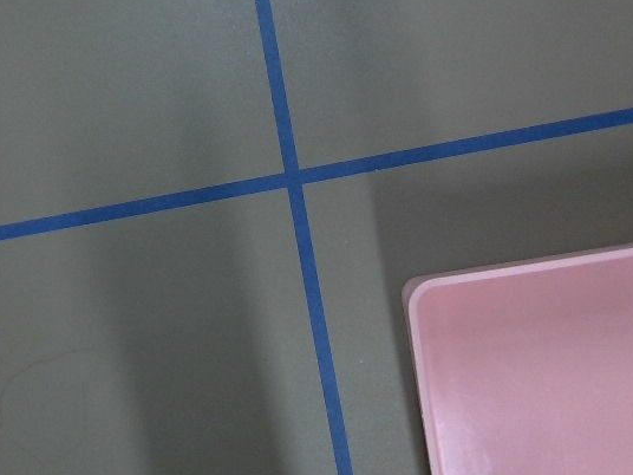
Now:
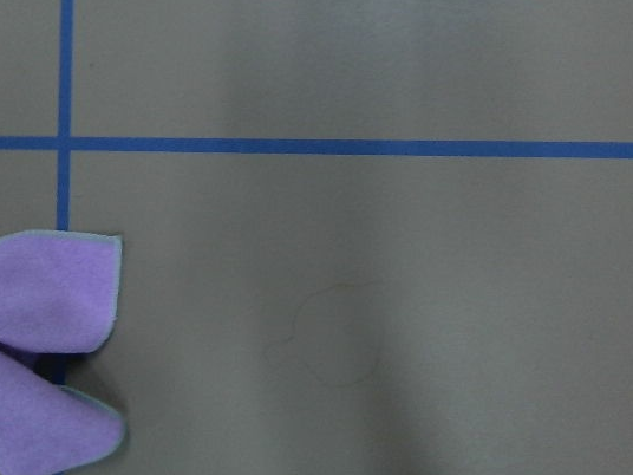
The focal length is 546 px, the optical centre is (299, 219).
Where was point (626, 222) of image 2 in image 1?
[275, 249]
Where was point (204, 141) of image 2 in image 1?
out of view
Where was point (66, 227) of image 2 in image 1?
out of view
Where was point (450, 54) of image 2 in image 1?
[93, 127]
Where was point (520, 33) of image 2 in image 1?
[150, 98]
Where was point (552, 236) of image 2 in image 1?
[215, 275]
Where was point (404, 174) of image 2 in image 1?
[74, 244]
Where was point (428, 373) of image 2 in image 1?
[133, 429]
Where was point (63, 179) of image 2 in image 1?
out of view
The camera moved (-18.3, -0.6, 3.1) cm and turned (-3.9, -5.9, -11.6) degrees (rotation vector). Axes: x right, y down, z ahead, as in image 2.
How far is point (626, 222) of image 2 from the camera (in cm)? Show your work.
Same point in image 1: (275, 249)
Lens distortion: small
Without the rotation = (275, 249) rotated by (3.9, 5.9, 11.6) degrees = (329, 212)
Parallax in x = 329 - 626 = -297 px
Pixels from centre = 329 - 299 = 30 px
Depth = (focal length * move right - pixels from centre * move ahead) / parallax = (546 * (-18.3) - 30 * 3.1) / (-297) = (-9991.8 - 93) / (-297) = -10084.8 / (-297) = 34.0 cm
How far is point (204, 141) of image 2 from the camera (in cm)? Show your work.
Same point in image 1: out of view, so can't triangulate
Depth by eye ≈ 37.9 cm
